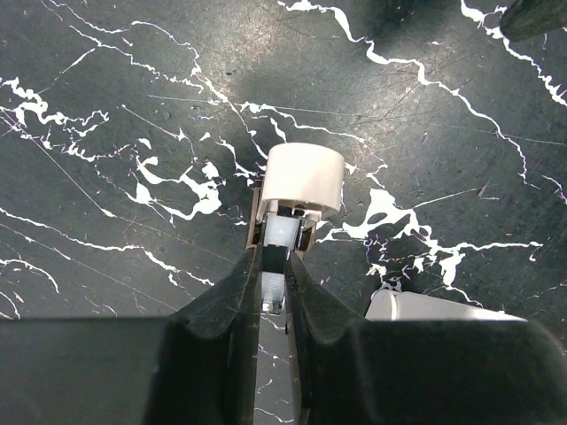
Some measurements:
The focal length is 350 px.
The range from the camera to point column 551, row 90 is 5.9 in.
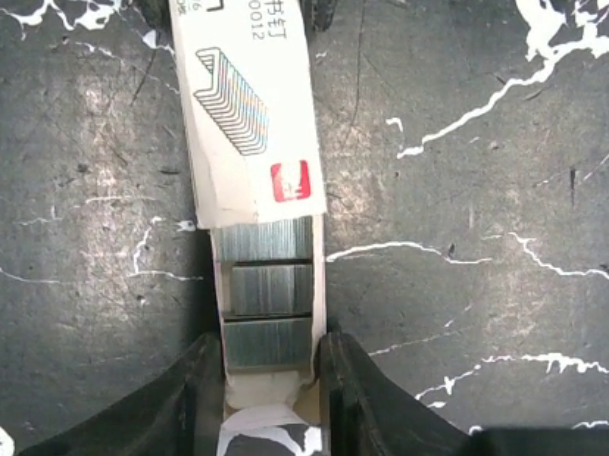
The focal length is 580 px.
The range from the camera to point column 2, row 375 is 5.8 in.
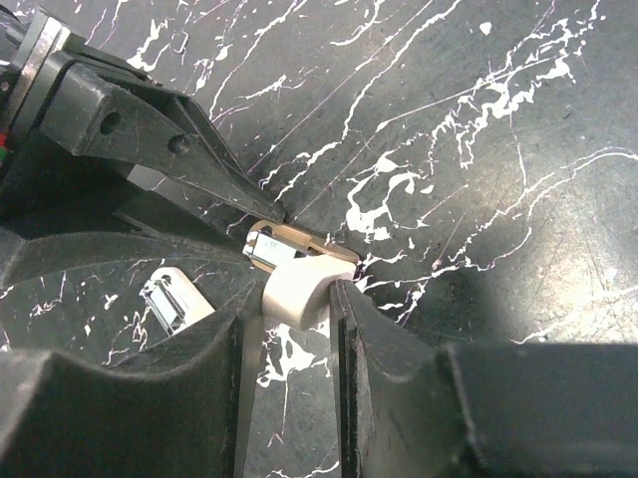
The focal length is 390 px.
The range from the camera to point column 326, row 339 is 8.2 in.
